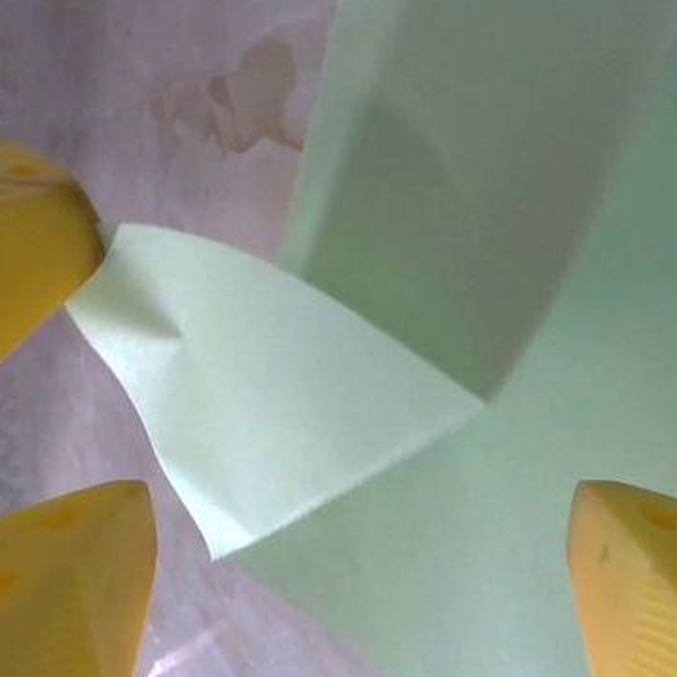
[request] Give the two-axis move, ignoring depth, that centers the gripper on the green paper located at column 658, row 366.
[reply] Right 4 centimetres and up 1 centimetre
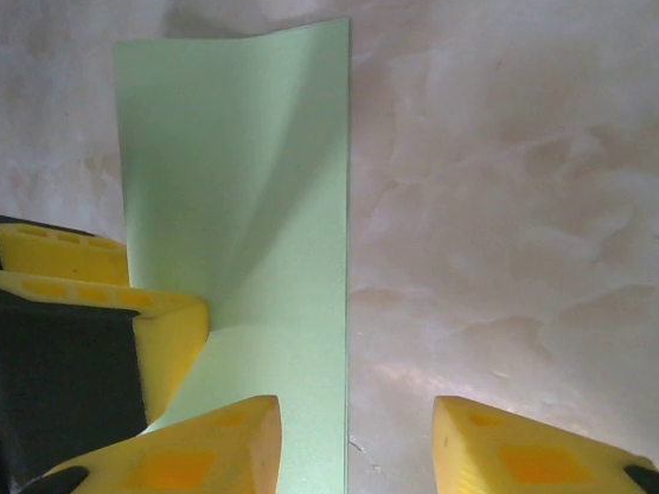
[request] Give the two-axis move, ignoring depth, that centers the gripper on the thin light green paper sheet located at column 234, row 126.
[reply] Left 4 centimetres and up 4 centimetres
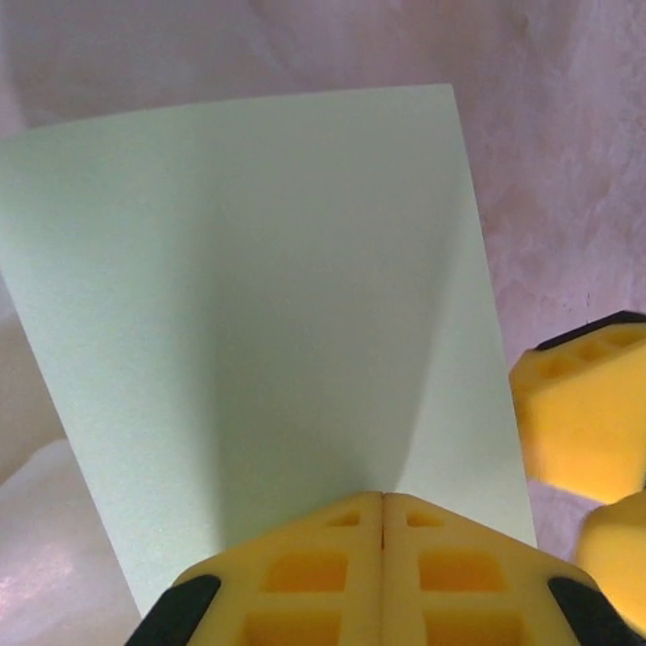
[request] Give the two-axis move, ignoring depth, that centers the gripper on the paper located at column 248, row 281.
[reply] Left 2 centimetres and up 4 centimetres
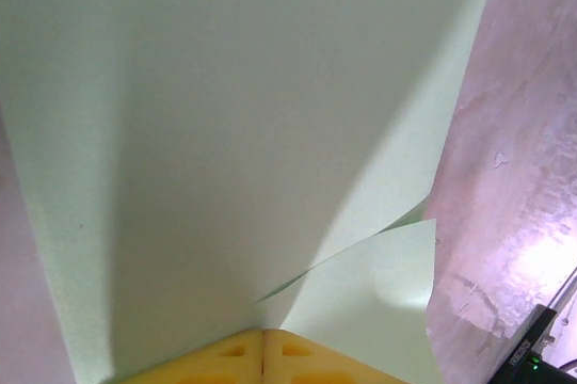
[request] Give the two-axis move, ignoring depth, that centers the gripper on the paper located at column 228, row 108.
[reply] Left 1 centimetre and up 6 centimetres
